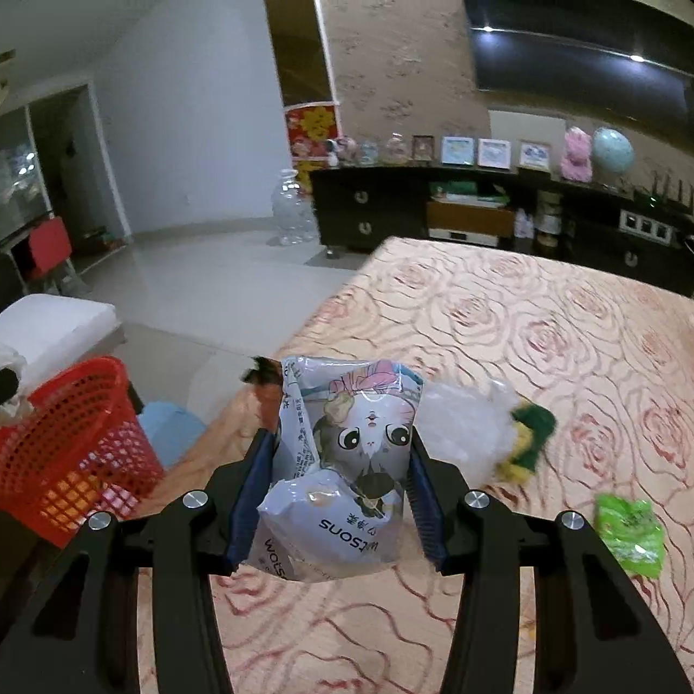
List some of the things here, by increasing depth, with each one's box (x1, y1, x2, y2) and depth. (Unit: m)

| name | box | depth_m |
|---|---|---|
| blue plastic stool | [138, 402, 206, 470] | 0.443 |
| pink plush toy | [561, 127, 592, 182] | 0.819 |
| picture frame | [519, 141, 551, 173] | 0.908 |
| picture frame | [477, 139, 512, 170] | 0.989 |
| picture frame | [441, 136, 475, 166] | 1.056 |
| picture frame | [412, 135, 435, 163] | 1.113 |

